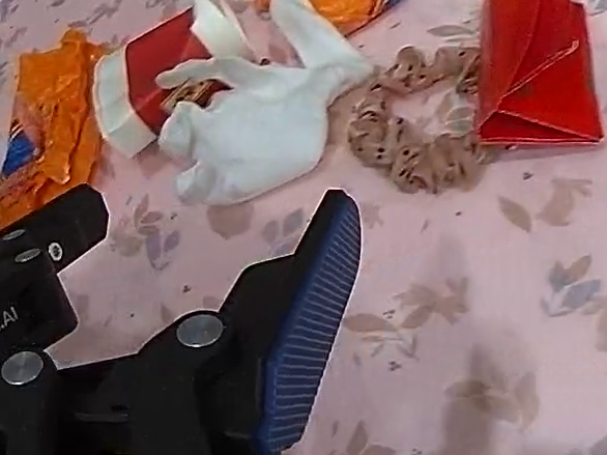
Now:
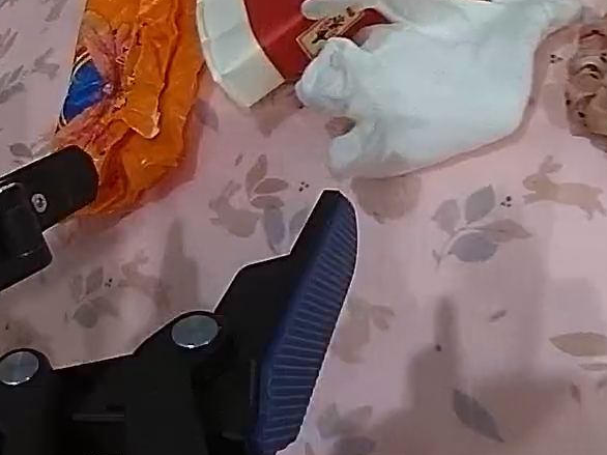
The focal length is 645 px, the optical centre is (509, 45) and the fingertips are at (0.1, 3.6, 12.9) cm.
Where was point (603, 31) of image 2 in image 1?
[384, 84]
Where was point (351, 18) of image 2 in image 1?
[201, 87]
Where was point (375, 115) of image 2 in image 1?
[213, 158]
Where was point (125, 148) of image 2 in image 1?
[45, 193]
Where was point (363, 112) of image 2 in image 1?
[204, 156]
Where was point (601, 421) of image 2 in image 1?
[373, 380]
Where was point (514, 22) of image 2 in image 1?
[314, 82]
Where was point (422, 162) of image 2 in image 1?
[253, 192]
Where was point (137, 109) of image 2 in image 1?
[53, 163]
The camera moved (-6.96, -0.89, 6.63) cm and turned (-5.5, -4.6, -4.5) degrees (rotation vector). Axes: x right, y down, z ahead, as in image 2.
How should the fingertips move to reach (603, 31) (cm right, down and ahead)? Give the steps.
In image 1: (384, 84)
Lens distortion: small
With the camera's turn undone = (384, 84) rotated by (5.5, 4.6, 4.5) degrees = (437, 14)
Shift in x = 437 - 603 = -166 px
Pixels from centre = 437 - 509 = -72 px
Depth = (focal length × move right - pixels from centre × move ahead) / shift = (645 × (-6.96) - (-72) × 6.63) / (-166) = (-4489.2 - (-477.36)) / (-166) = -4011.84 / (-166) = 24.2 cm
Right of the camera = (x - centre x) × depth / focal length = (603 - 509) × 24.2 / 645 = 3.5 cm
Down from the camera = (y - centre y) × depth / focal length = (31 - 45) × 24.2 / 645 = -0.5 cm
Offset = (right, down, depth) - fingertips = (3.5, -0.5, 24.2) - (0.1, 3.6, 12.9) = (3.4, -4.1, 11.3) cm
Between the fingers? no
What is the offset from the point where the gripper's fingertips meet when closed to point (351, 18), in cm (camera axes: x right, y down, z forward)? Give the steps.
In image 1: (201, 87)
Lens distortion: too large to triangulate
Depth ≈ 22.8 cm
Right of the camera = (x - centre x) × depth / focal length = (351 - 509) × 22.8 / 645 = -5.6 cm
Down from the camera = (y - centre y) × depth / focal length = (18 - 45) × 22.8 / 645 = -1.0 cm
Offset = (right, down, depth) - fingertips = (-5.6, -1.0, 22.8) - (0.1, 3.6, 12.9) = (-5.7, -4.6, 9.9) cm
Between the fingers? no
